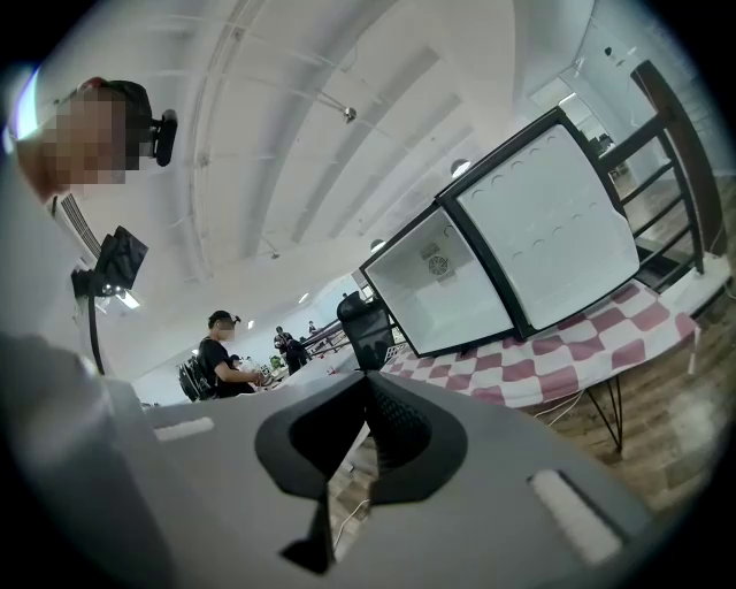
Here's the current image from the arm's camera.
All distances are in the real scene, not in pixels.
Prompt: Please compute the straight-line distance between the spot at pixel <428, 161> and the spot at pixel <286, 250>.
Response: 447 cm

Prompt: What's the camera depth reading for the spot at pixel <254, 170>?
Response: 220 cm

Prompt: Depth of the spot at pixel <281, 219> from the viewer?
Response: 350 cm

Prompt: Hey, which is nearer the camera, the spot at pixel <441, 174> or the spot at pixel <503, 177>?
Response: the spot at pixel <503, 177>

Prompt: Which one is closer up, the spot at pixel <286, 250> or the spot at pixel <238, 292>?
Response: the spot at pixel <238, 292>

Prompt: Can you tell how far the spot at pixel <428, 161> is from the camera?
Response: 377 cm

